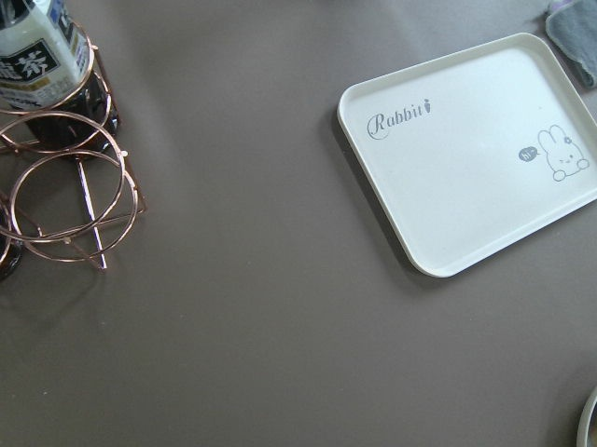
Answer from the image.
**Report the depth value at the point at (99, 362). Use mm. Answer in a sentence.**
In camera coordinates, the point at (99, 362) has a depth of 352 mm.

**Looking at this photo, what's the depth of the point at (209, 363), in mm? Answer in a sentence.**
Looking through the camera, the point at (209, 363) is about 370 mm away.

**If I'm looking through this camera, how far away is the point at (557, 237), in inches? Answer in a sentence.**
The range from the camera to the point at (557, 237) is 18.8 in.

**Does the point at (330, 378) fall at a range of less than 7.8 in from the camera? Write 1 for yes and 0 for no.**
0

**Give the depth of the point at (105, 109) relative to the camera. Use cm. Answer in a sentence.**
The point at (105, 109) has a depth from the camera of 37.5 cm.

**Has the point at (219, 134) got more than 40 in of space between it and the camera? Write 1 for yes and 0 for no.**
0

